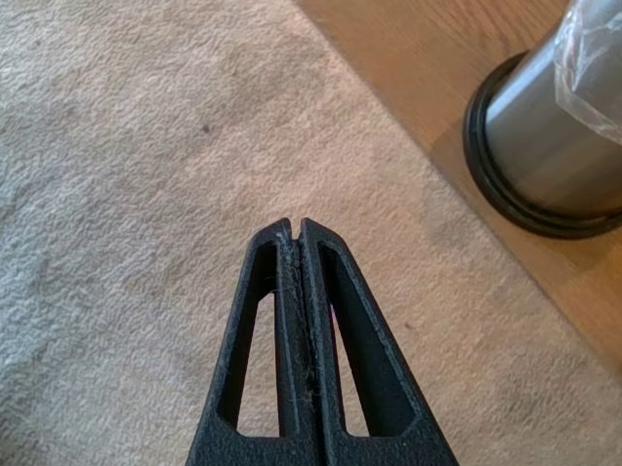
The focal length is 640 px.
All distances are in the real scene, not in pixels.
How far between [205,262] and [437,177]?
0.28 meters

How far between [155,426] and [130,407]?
34 millimetres

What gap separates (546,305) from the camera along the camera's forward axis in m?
0.74

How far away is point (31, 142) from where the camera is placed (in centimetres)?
71.2

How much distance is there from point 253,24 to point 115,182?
10.09 inches

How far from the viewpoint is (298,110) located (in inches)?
30.03

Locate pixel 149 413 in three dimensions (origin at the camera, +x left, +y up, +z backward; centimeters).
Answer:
(17.0, -19.1, -65.0)

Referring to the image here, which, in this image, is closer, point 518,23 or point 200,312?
point 200,312

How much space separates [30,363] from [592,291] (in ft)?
2.05

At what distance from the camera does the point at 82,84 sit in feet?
2.42

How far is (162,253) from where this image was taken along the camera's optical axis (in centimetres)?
69.7

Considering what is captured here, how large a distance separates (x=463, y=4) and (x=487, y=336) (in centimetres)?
41.2

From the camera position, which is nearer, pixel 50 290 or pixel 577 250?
pixel 50 290

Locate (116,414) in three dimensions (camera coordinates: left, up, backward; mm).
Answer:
(205, -192, -645)

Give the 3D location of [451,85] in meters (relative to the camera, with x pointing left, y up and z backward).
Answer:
(-0.165, 0.175, -0.799)

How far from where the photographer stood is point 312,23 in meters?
0.80

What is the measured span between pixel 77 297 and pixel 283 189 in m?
0.26

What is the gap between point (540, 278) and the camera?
745 mm

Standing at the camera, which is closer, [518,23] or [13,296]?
[13,296]

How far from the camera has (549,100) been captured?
62.2cm

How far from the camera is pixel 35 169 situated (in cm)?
70.4
